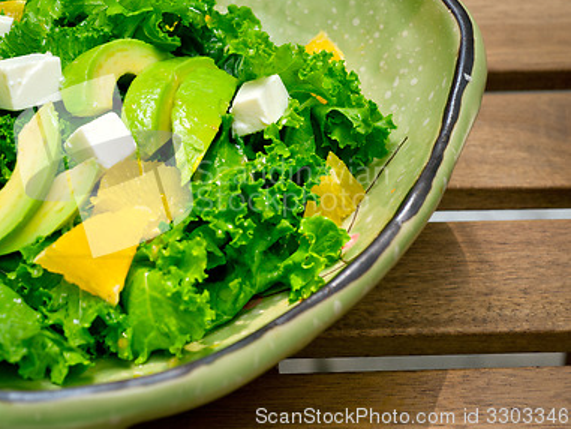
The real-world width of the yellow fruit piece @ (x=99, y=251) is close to 1.2 in.
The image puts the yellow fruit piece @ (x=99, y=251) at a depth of 16.3 in.
